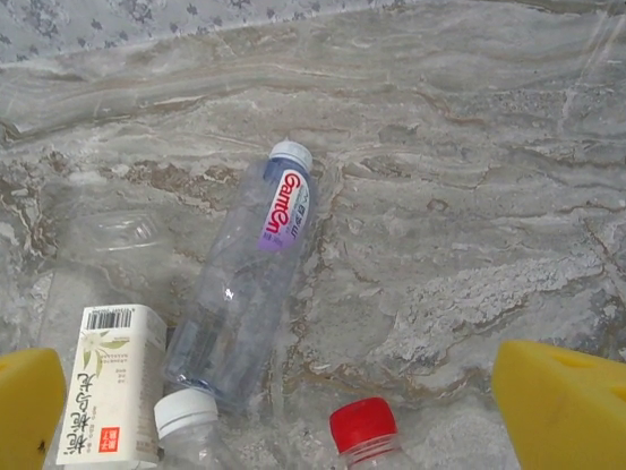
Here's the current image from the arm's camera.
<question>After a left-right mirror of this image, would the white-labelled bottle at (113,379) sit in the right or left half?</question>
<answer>right</answer>
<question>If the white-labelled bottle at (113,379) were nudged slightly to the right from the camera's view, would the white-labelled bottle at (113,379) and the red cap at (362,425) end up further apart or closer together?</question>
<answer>closer together</answer>
